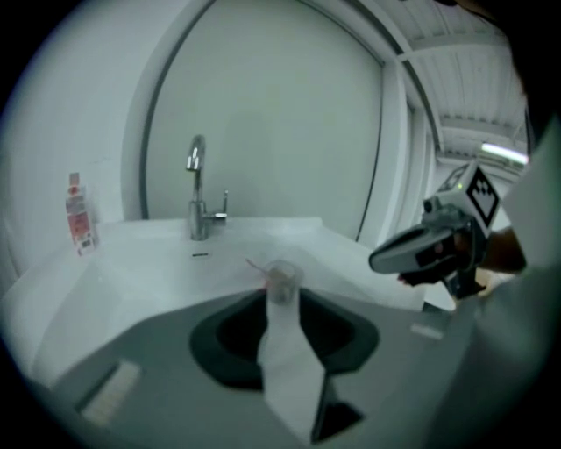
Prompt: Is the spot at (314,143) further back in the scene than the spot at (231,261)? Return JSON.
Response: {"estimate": true}

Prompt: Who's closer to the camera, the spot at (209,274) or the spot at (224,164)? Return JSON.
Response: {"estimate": "spot at (209,274)"}

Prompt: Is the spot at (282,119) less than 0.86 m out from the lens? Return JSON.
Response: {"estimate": true}

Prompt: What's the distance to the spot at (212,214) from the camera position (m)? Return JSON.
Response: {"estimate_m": 0.341}

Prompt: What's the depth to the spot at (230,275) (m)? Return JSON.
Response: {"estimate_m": 0.352}

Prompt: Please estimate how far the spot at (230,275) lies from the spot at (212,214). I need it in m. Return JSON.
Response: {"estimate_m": 0.181}

